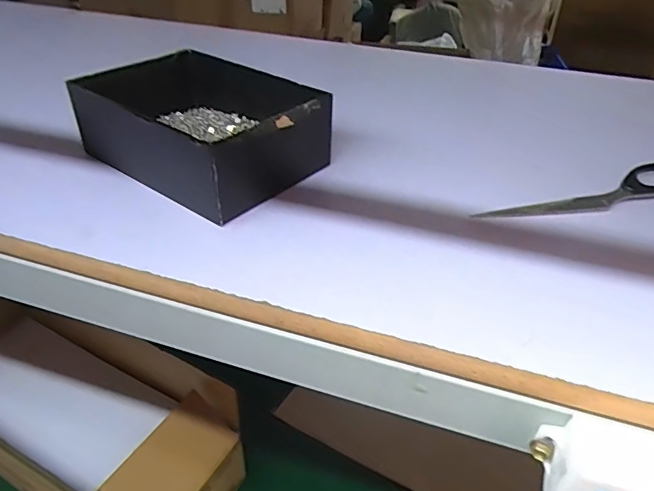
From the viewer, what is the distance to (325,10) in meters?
1.63

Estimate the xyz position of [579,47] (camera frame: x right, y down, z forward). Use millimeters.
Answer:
(991, -778, 1999)

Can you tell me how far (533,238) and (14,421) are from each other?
104.2cm

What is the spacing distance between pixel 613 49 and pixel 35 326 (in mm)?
2143

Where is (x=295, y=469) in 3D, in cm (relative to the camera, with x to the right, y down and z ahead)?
(-5.8, 41.4, 94.5)

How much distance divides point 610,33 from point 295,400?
6.142 feet

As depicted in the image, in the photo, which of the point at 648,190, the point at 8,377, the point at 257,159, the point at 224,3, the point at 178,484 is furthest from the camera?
the point at 224,3

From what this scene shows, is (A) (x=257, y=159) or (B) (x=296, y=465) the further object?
(B) (x=296, y=465)

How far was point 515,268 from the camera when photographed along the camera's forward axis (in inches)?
14.32

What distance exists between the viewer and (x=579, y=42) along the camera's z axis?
6.523 ft

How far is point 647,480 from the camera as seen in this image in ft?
0.72

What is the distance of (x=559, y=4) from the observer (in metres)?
1.94

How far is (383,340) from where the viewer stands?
0.848ft

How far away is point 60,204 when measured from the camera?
2.034 feet

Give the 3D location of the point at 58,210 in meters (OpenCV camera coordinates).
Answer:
(-0.333, -0.044, 0.632)

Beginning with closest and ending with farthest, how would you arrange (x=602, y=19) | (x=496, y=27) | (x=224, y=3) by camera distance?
(x=224, y=3) → (x=496, y=27) → (x=602, y=19)

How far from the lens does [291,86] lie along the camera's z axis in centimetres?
37.0

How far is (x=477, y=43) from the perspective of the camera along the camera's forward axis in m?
1.71

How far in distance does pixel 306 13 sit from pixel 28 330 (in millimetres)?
1020

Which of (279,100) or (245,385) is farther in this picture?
(245,385)

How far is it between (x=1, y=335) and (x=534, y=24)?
1785 millimetres

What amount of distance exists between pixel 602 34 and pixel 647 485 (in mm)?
2163

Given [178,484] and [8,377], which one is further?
[8,377]
